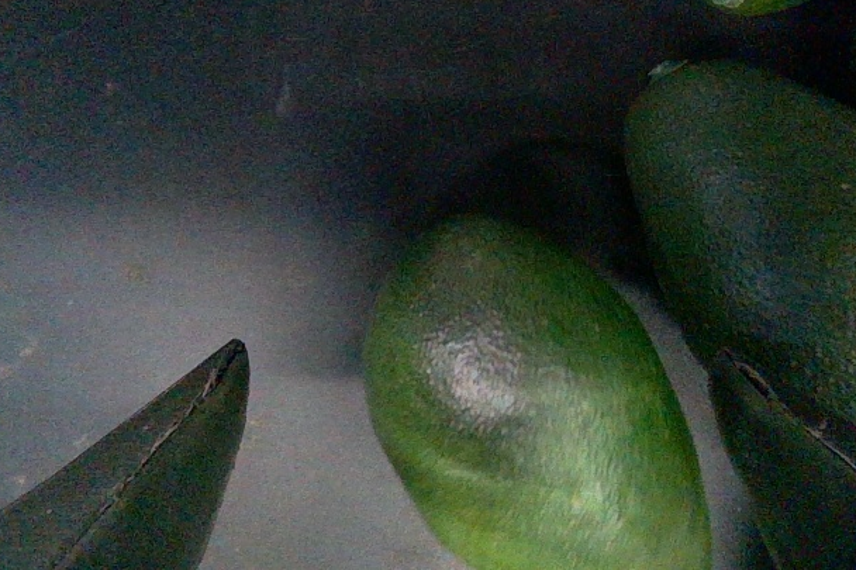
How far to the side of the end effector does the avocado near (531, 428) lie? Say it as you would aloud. seven millimetres right
